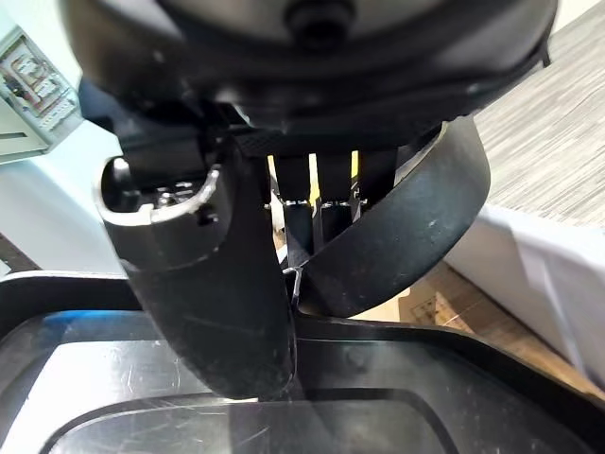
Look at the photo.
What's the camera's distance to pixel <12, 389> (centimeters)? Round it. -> 12 cm.
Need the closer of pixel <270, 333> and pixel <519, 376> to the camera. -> Pixel <270, 333>.
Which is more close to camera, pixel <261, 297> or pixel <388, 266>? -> Pixel <261, 297>.
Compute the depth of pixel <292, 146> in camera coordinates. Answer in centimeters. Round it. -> 7 cm.
